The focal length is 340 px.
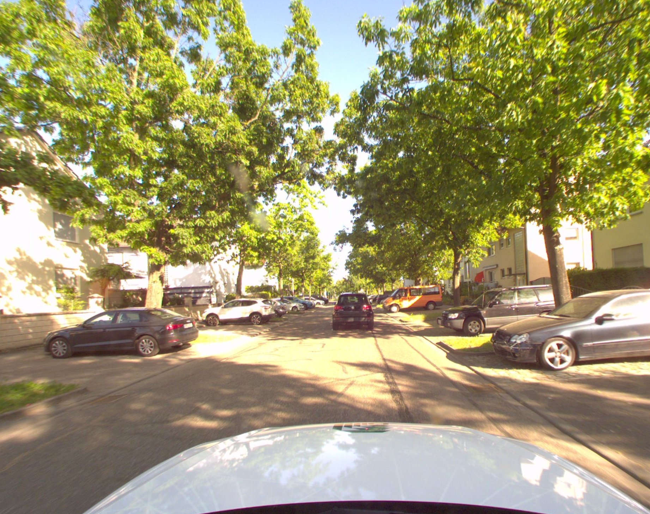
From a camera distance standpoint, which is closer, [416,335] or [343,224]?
[416,335]

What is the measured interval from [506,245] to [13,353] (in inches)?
1274

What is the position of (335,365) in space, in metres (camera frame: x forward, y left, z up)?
(7.17, -0.26, -2.30)

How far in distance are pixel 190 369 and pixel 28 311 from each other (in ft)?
34.7

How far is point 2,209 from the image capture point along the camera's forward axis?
8.05 meters

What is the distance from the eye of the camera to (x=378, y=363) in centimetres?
721

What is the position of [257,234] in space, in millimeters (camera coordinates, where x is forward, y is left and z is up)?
(23957, 4457, 1432)

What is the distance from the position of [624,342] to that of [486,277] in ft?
102

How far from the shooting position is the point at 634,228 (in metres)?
15.7

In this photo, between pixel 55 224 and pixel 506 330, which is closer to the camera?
pixel 506 330

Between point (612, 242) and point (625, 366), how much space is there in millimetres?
15468

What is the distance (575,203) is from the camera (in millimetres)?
7756

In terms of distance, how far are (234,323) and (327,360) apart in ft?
49.8

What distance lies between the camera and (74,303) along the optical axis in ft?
53.9

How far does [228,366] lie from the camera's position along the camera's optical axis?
7.87m

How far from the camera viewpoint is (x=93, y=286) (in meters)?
19.4

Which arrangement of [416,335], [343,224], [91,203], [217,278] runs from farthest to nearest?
[217,278]
[343,224]
[416,335]
[91,203]

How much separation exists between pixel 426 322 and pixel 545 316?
393 inches

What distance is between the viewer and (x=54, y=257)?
56.7ft

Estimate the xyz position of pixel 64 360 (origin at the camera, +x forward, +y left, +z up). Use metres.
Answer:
(9.71, 6.98, -2.81)

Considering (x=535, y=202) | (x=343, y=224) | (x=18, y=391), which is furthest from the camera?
(x=343, y=224)

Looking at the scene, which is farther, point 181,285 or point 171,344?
point 181,285

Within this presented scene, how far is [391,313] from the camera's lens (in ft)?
81.0
